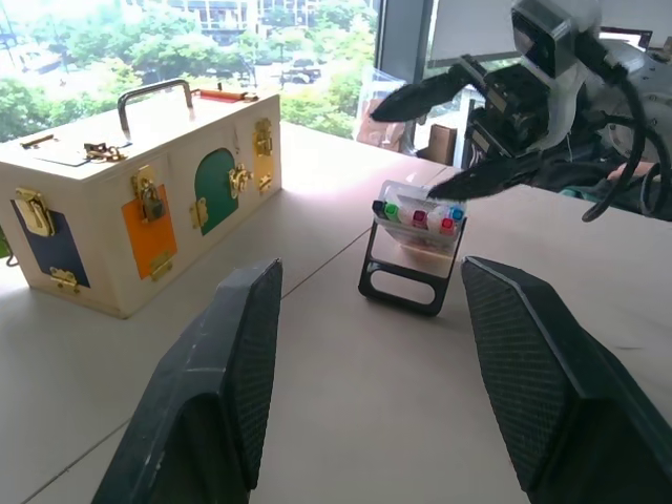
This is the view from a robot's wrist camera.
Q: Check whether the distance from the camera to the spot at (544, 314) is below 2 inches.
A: no
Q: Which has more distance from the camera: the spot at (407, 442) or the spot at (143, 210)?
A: the spot at (143, 210)
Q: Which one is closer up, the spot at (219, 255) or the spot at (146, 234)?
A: the spot at (146, 234)
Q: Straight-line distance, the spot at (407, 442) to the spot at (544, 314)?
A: 8.6 inches
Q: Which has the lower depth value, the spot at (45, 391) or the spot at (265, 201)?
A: the spot at (45, 391)
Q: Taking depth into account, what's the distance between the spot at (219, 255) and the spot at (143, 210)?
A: 4.3 inches
